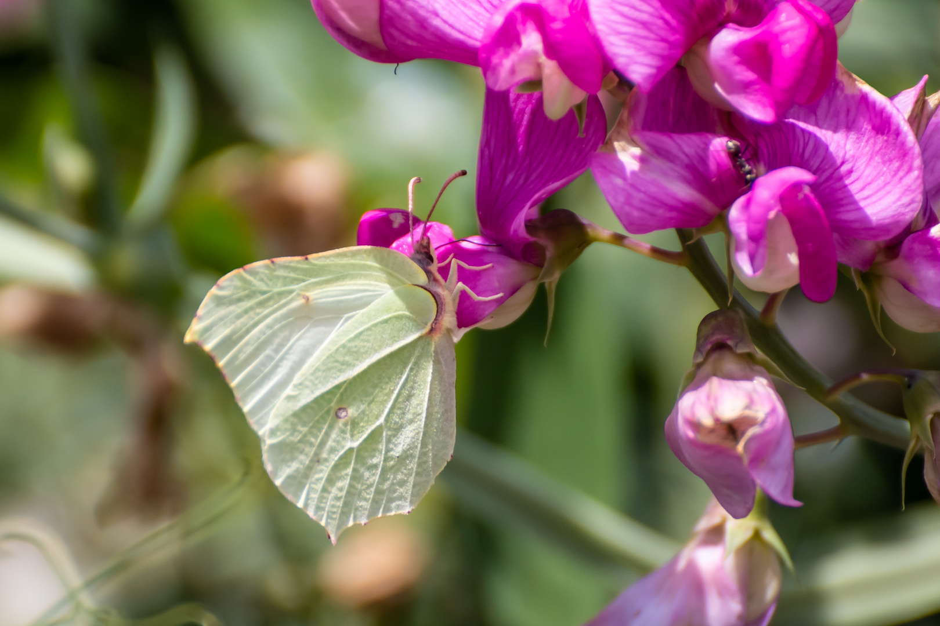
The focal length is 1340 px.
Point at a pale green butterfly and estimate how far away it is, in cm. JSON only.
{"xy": [343, 374], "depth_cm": 15.4}
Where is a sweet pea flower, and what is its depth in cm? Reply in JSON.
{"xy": [769, 178], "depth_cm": 12.6}
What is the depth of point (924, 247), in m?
0.133
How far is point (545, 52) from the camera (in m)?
0.128
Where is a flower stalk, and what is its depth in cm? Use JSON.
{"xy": [791, 357], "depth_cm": 13.8}
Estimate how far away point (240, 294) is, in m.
0.150
